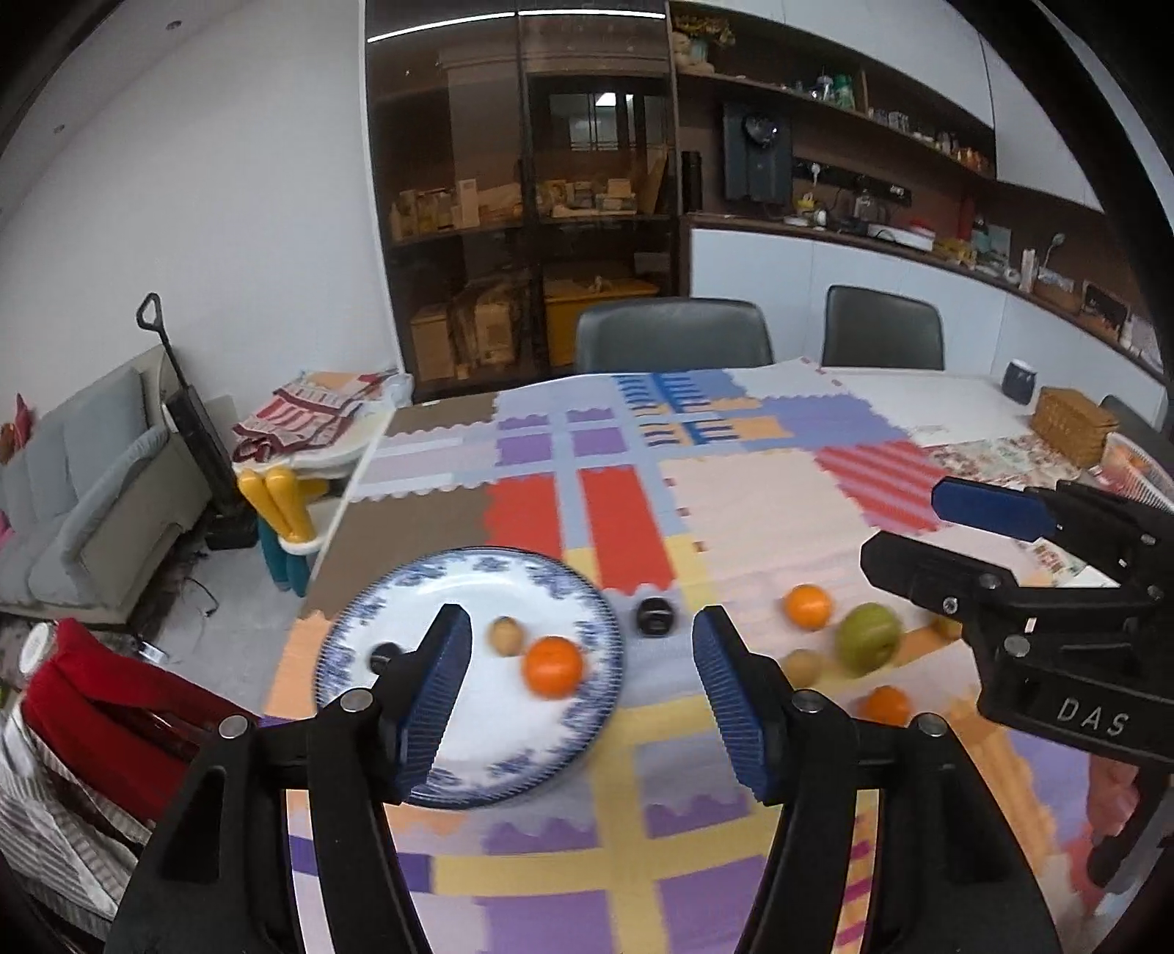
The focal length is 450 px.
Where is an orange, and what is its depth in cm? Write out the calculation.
Pixel: (552, 667)
Edges: (522, 667), (584, 667)
Size in pixels = 584 − 522 = 62 px
Physical size ≈ 3.7 cm
Depth = focal length × physical size / size in pixels = 450 × 3.7 / 62 = 26.9 cm
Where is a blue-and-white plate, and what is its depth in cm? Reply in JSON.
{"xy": [507, 740], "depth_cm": 24.4}
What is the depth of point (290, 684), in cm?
26.9
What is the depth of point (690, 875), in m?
0.17
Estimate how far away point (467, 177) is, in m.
1.03
